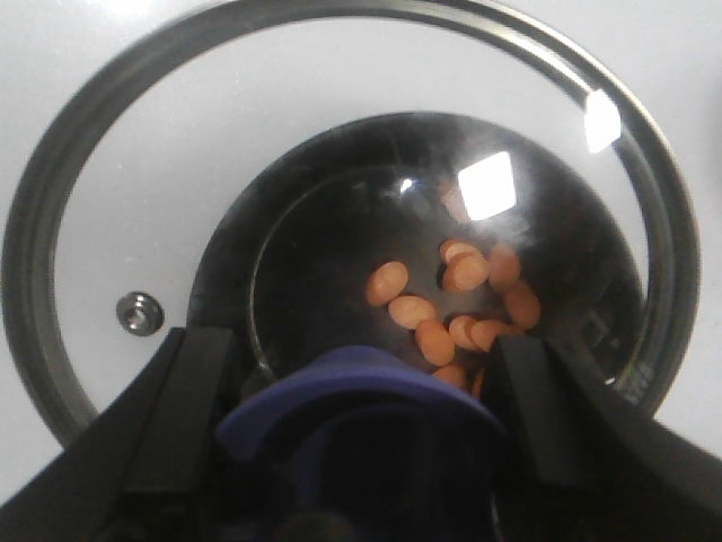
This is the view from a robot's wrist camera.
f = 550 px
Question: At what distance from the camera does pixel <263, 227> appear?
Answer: approximately 10.4 in

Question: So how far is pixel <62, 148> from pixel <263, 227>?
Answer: approximately 3.8 in

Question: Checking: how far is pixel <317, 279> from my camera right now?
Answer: approximately 11.3 in

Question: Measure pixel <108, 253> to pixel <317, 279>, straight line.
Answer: approximately 4.2 in

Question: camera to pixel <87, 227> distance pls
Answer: approximately 11.1 in

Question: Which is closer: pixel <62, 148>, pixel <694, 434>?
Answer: pixel <62, 148>

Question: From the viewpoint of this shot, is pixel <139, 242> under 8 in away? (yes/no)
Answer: no

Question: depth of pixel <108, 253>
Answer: approximately 11.2 in

